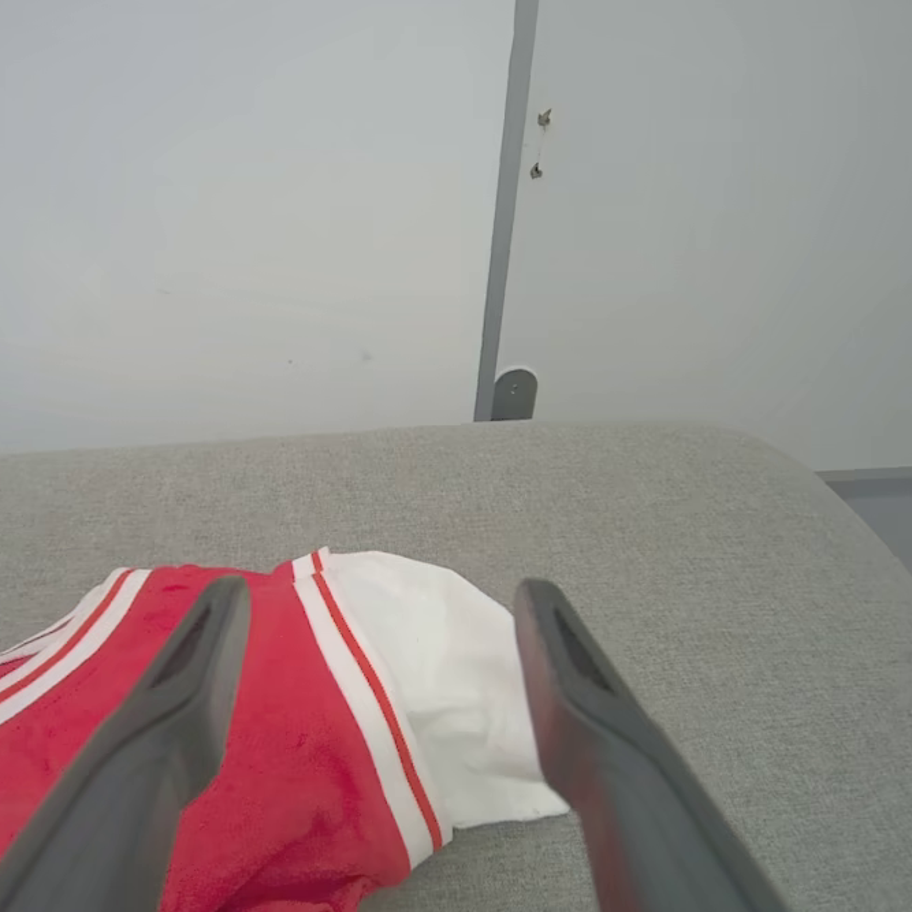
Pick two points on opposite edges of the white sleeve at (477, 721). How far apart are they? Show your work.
Actual size ≈ 10.1 cm
Edge pixels: (399, 557), (524, 818)
Size in pixels = sqrt((524 - 399)^2 + (818 - 557)^2) = 289 px
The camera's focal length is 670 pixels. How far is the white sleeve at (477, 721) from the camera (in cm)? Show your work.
Distance from the camera = focal length * actual size / size in pixels = 670 * 10.1 / 289 = 23.4 cm
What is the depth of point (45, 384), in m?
0.553
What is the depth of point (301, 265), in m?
0.511
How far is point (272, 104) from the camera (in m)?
0.437
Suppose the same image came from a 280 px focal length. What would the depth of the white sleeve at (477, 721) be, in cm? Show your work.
Distance from the camera = focal length * actual size / size in pixels = 280 * 10.1 / 289 = 9.8 cm
